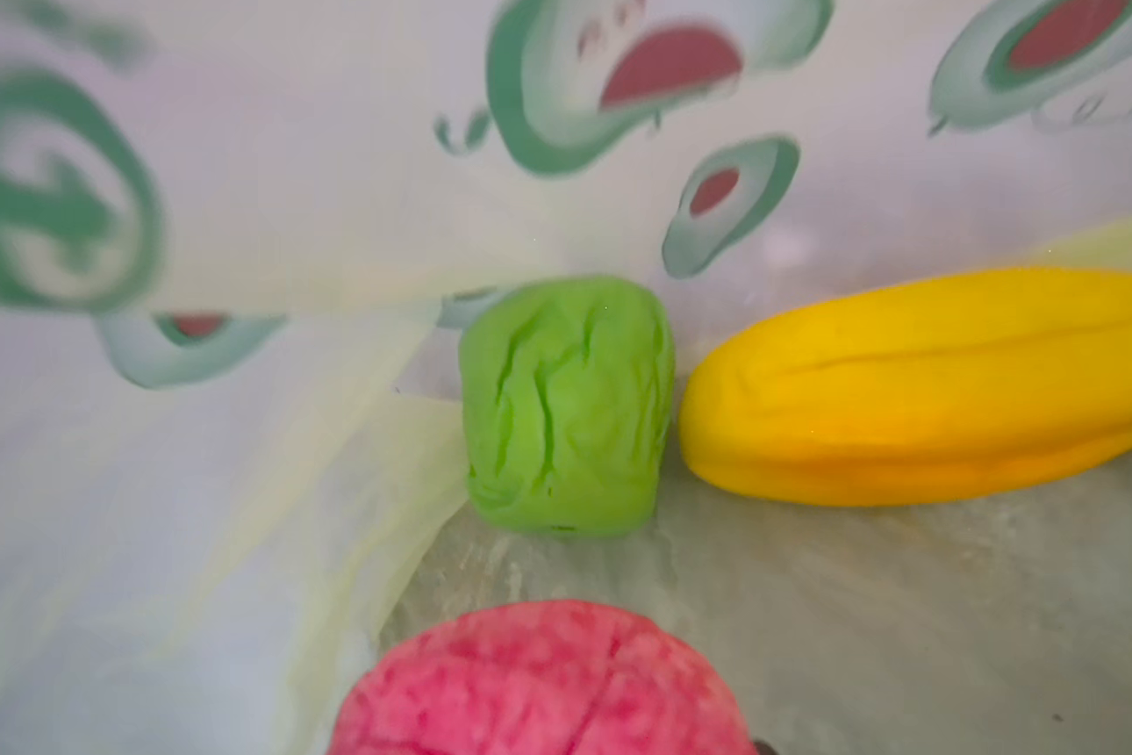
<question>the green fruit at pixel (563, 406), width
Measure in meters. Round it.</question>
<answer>0.06 m</answer>
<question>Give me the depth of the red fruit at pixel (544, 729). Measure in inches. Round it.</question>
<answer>3 in</answer>
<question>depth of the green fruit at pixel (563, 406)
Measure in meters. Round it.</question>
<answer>0.17 m</answer>
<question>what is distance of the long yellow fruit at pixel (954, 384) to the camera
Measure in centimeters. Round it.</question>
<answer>15 cm</answer>
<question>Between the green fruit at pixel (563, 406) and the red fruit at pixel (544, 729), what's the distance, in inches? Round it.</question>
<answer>4 in</answer>
